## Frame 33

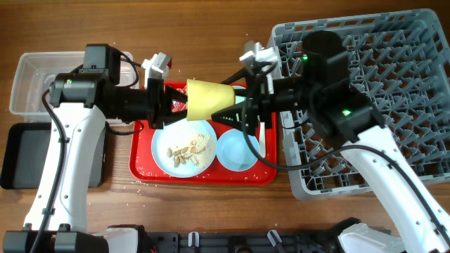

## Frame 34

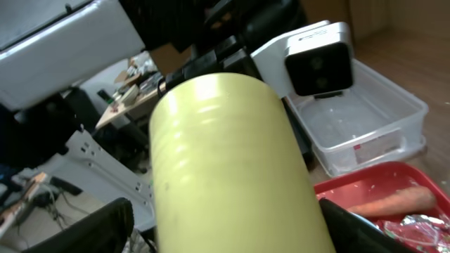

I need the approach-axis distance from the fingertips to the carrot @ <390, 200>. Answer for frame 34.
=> 21.0 cm.
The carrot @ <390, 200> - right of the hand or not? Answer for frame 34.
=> Yes.
